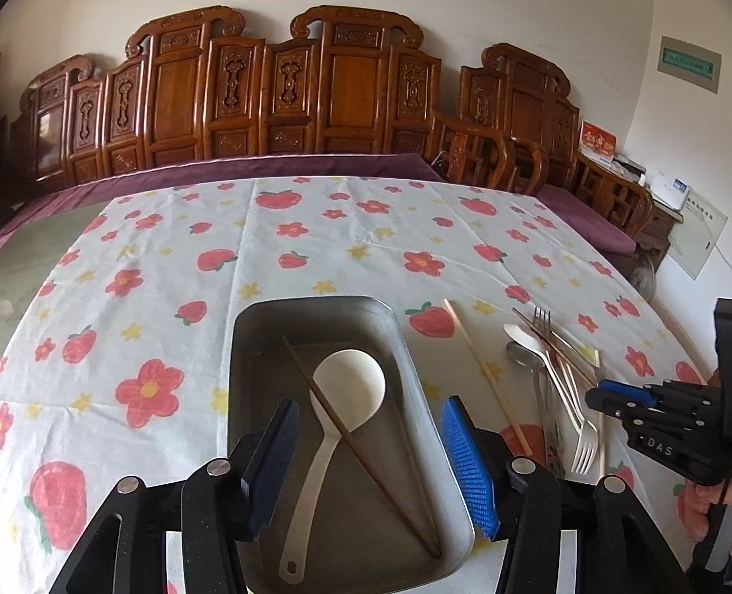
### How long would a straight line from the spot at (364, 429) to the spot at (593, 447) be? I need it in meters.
0.202 m

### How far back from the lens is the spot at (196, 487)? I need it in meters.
0.062 m

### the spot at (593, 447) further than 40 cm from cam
no

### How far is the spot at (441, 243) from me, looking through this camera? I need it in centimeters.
46.0 cm

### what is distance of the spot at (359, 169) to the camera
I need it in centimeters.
101.4 cm

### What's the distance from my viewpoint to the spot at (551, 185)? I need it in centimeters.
133.4 cm

